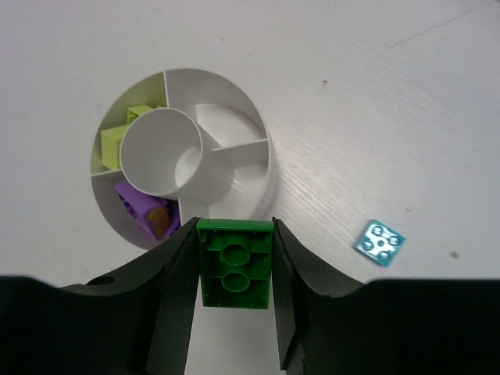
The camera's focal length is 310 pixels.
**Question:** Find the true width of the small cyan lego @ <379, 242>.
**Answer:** 0.03 m.

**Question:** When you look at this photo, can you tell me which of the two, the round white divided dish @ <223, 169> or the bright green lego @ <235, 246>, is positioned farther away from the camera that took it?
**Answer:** The round white divided dish.

